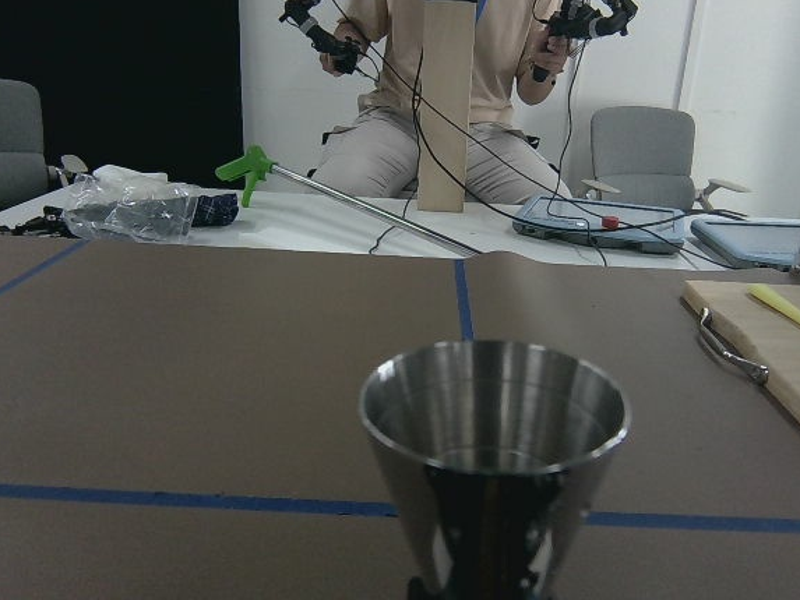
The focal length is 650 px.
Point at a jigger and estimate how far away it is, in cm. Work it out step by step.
Position in the image: (497, 503)
Edges: (381, 470), (605, 470)
Span in pixels = 605 - 381 = 224 px
True span ≈ 6.6 cm
Depth = focal length * true span / span in pixels = 650 * 6.6 / 224 = 19.2 cm
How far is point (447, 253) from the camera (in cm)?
102.9
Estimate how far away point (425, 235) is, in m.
1.008
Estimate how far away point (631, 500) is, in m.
0.342
